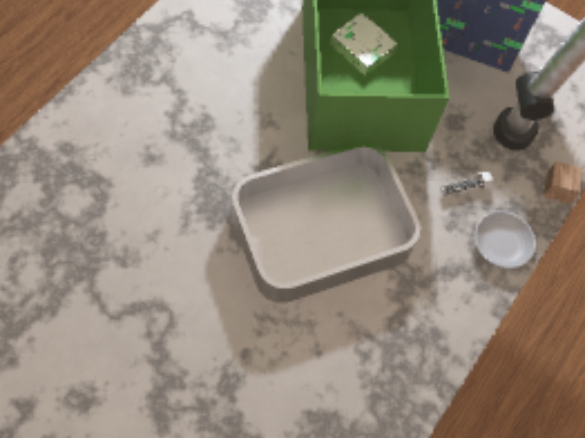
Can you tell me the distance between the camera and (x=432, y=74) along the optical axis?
1.423m

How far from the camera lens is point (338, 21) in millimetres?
1585

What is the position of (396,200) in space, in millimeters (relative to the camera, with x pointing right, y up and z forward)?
(165, 31, 1410)

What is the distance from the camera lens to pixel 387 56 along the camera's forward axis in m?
1.552

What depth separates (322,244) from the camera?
1400 mm

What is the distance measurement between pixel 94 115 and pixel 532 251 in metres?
0.743

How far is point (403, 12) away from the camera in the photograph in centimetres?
160.6

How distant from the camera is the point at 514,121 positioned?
1458mm

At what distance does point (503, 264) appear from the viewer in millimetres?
1398

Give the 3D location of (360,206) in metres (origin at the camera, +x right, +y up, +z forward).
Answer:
(0.110, 0.021, 1.433)

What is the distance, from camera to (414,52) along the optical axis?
5.091ft

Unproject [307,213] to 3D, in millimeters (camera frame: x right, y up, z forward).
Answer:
(24, 10, 1420)

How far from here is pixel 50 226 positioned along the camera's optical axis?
54.31 inches
